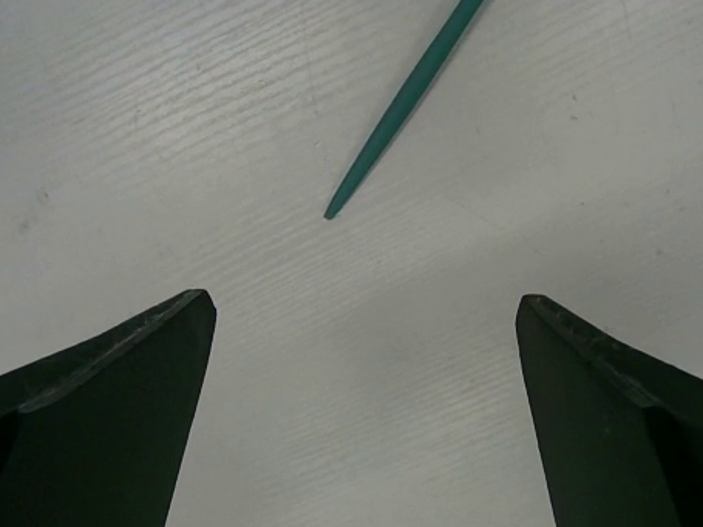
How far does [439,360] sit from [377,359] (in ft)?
0.089

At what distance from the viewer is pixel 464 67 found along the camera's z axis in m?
0.240

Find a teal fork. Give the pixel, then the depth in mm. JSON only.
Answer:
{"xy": [447, 34], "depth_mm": 237}

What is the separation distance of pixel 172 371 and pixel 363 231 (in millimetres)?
140

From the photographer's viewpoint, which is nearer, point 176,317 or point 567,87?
point 176,317

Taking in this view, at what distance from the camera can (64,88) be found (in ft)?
0.843

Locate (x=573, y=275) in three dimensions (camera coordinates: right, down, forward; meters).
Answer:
(0.094, 0.005, 0.252)

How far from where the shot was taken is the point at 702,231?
0.243 metres

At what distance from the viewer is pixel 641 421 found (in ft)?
0.254

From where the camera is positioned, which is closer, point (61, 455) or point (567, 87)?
point (61, 455)

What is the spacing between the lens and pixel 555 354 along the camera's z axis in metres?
0.117

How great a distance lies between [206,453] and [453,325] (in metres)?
0.128

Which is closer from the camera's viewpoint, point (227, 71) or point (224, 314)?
point (227, 71)

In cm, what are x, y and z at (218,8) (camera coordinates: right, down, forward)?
(-5.4, -10.4, 24.5)

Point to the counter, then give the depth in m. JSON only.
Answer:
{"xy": [99, 88], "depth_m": 0.255}

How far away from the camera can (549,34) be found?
0.234m

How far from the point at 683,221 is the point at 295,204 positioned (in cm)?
16.3

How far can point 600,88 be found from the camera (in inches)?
9.29

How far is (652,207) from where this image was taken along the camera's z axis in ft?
0.797
